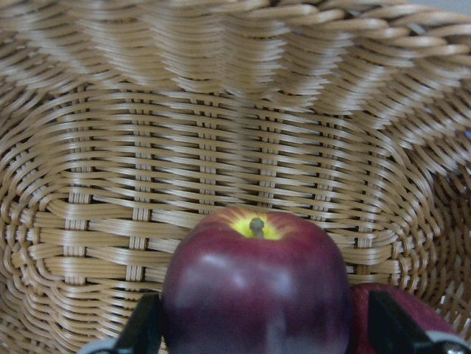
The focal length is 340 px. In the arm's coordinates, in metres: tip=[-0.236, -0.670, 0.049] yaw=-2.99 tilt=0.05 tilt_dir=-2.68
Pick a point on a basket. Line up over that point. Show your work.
Basket: pixel (152, 114)
Spot straight below the gripper: (262, 300)
Gap right in the picture ≈ -0.052 m
Gap up in the picture ≈ 0.089 m
Picture right, in the arm's axes = (cos(yaw), sin(yaw)) = (cos(-2.99), sin(-2.99)) = (-0.989, -0.151)
Picture up, in the arm's axes = (-sin(yaw), cos(yaw)) = (0.151, -0.989)
Move = gap right × picture right + gap up × picture up = -0.052 × (-0.989, -0.151) + 0.089 × (0.151, -0.989) = (0.065, -0.080) m
Goal = tip + move = (-0.236, -0.670) + (0.065, -0.080) = (-0.171, -0.750) m
Distance to move = √(0.065² + (-0.080)²) = 0.103 m
Lined up to begin with (within 0.02 m)? 0.103 ≥ 0.02, so no
